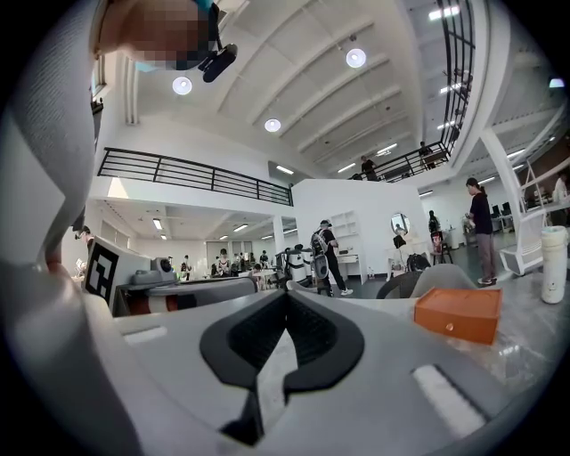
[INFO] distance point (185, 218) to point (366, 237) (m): 5.51
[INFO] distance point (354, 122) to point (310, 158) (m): 3.03
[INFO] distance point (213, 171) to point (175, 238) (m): 4.35
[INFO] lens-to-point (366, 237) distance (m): 3.23
